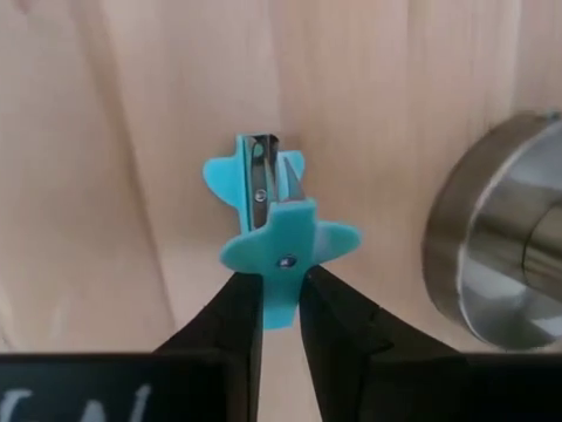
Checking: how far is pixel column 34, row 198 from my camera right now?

4 inches.

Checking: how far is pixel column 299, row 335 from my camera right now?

6 inches.

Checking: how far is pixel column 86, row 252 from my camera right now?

4 inches.

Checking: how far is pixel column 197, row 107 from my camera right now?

4 inches.

